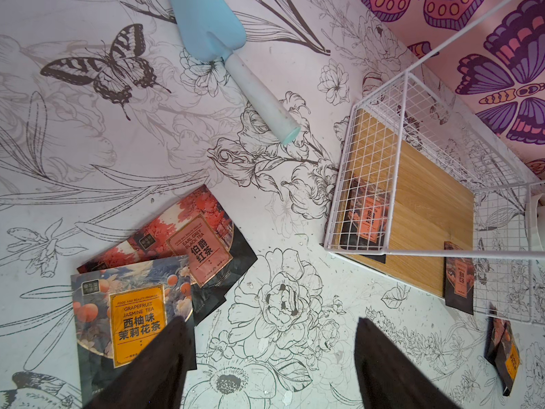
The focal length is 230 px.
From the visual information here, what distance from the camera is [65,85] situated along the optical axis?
7.29 inches

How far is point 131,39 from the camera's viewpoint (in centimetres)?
21.1

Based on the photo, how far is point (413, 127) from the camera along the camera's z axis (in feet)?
1.257

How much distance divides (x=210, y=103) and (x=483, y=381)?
1.872ft

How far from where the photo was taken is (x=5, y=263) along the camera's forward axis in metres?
0.159

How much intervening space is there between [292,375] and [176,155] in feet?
0.776

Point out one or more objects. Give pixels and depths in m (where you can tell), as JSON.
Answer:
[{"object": "orange-label sachet", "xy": [134, 318], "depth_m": 0.178}, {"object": "Earl Grey sachet", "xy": [201, 244], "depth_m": 0.208}, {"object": "side sachet", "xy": [367, 216]}]

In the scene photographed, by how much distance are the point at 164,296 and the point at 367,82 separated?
37.5 centimetres

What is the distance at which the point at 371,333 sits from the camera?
0.083 meters

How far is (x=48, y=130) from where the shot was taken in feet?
0.581

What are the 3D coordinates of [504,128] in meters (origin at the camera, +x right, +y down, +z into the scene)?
(0.530, -0.162, 0.515)

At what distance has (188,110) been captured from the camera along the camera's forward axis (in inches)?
8.87

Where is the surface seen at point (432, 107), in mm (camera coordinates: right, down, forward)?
(295, -167, 416)

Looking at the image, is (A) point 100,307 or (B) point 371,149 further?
(B) point 371,149

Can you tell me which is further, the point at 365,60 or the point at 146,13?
the point at 365,60

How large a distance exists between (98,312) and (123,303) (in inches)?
0.63

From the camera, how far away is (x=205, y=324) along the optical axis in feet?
0.686

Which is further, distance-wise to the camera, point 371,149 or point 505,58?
point 505,58
